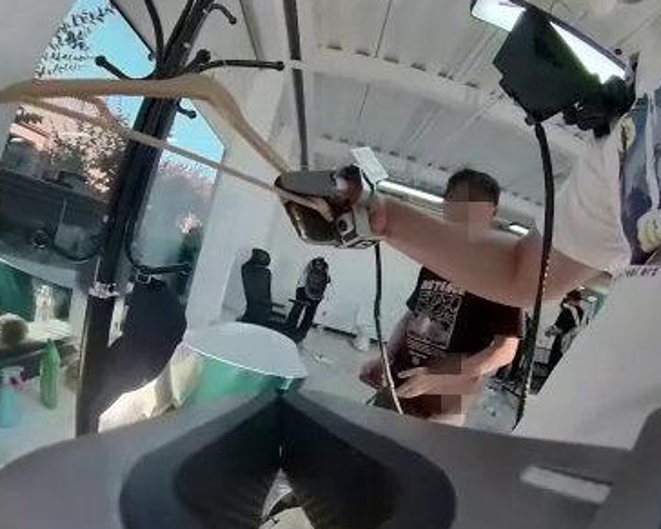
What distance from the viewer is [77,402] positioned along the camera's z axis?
33.1 cm

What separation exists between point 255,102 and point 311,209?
192.7cm

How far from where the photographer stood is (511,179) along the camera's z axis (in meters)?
3.272

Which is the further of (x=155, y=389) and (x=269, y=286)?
(x=269, y=286)

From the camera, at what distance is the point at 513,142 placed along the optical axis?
8.188 feet

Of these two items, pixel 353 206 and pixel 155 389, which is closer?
pixel 353 206

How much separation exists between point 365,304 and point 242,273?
8.344 ft

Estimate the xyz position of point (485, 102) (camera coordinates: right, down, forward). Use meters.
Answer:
(1.325, -1.300, 1.986)

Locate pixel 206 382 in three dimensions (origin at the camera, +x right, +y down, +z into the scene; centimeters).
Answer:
(-50.1, 50.1, 101.4)

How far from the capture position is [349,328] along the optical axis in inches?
181.80

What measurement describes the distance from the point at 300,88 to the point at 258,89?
0.735m

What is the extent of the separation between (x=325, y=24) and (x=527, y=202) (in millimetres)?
3743

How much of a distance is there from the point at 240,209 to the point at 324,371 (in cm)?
198.1

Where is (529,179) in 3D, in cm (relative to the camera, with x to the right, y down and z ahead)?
(252.7, -103.0, 310.1)

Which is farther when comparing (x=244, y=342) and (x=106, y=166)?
(x=244, y=342)

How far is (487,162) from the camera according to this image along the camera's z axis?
10.111ft

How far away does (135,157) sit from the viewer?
360 mm

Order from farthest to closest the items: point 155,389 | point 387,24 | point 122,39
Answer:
point 387,24
point 155,389
point 122,39

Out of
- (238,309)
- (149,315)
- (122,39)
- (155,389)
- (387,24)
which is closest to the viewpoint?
(149,315)

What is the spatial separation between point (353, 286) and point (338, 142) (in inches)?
88.27

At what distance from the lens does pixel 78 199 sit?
0.727m

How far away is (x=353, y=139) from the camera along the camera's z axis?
11.322 feet

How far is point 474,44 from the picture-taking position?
152.6 centimetres
